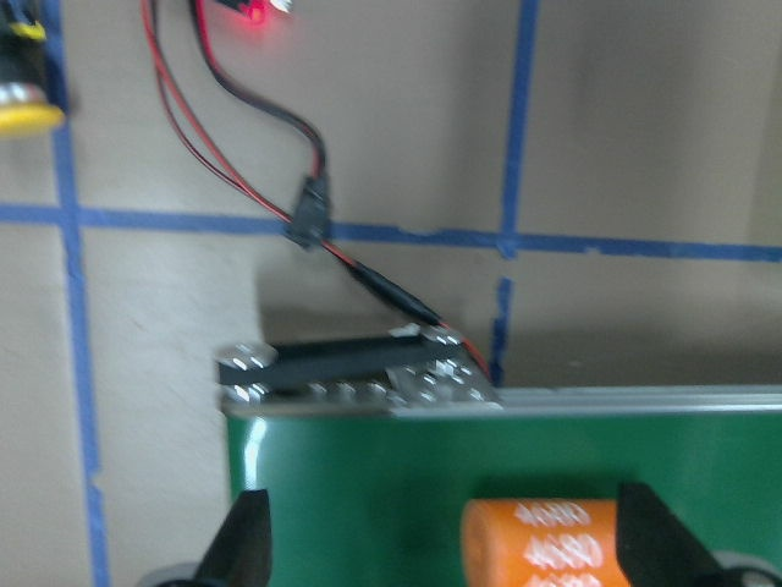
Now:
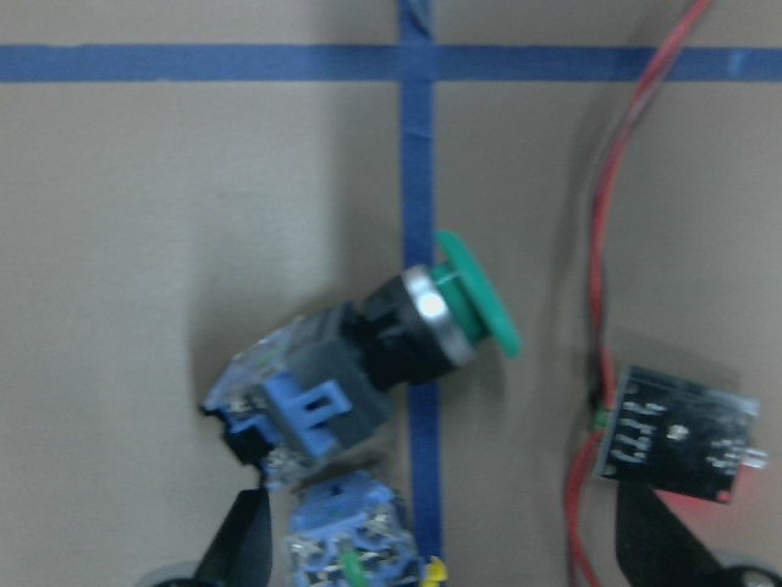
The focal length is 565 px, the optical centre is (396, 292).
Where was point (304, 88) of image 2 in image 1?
out of view
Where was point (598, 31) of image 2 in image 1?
out of view
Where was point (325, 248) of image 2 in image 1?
out of view
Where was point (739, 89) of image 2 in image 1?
out of view
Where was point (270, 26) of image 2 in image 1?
out of view
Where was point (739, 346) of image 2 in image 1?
out of view
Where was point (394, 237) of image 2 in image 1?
out of view
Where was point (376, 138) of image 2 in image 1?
out of view
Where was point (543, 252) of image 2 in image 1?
out of view
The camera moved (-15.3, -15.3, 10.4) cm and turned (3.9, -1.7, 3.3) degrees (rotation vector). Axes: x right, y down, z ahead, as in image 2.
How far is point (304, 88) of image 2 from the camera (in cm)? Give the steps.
In image 1: out of view, so can't triangulate
Depth ≈ 16.3 cm
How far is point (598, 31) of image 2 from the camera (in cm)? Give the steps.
In image 1: out of view, so can't triangulate
Depth ≈ 16.9 cm
